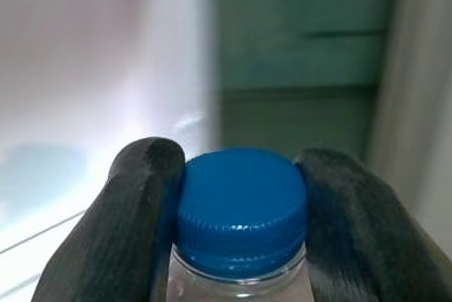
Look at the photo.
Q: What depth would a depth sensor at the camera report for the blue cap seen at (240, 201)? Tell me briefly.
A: That's 8.6cm.
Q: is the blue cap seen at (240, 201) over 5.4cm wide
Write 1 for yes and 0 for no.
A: 0
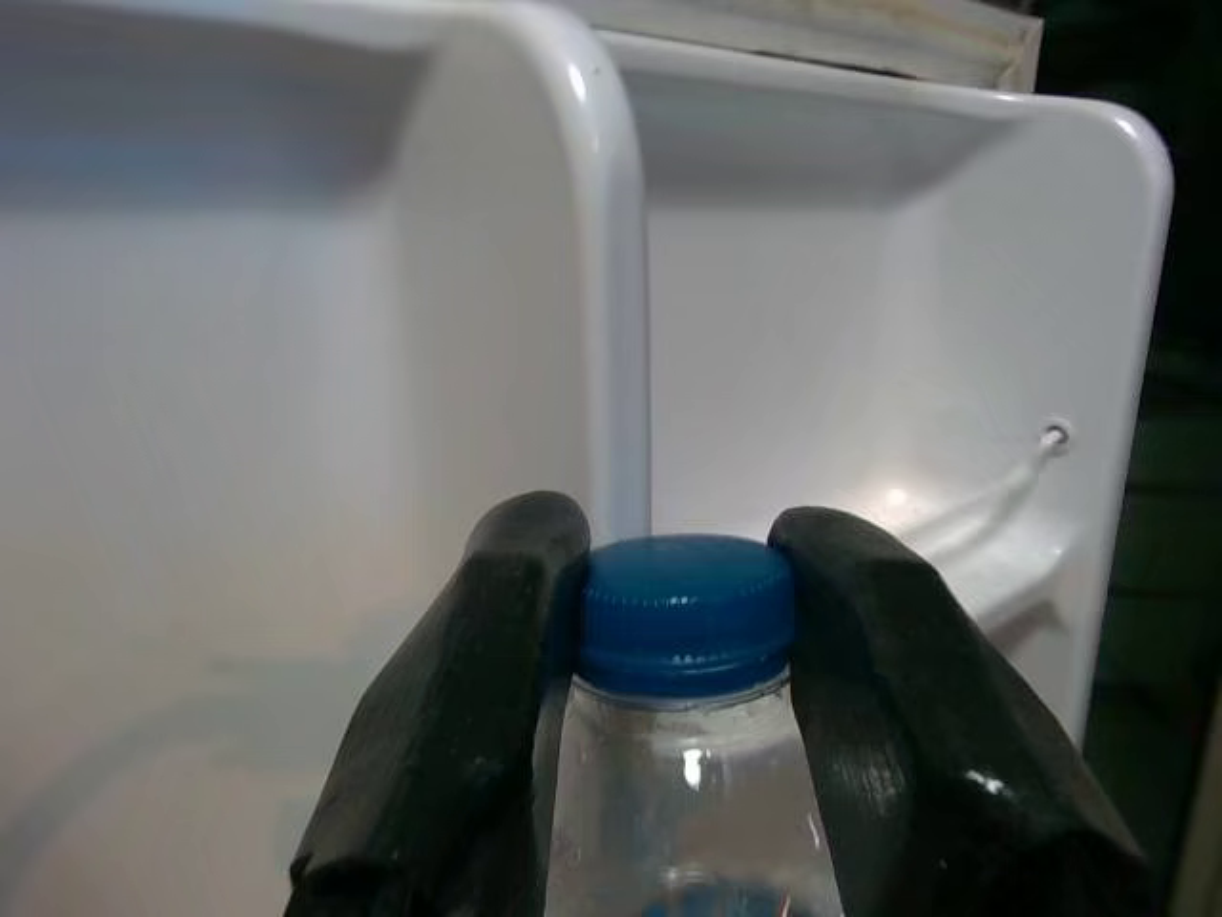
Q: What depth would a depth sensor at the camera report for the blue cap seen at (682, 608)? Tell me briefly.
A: That's 8.5cm.
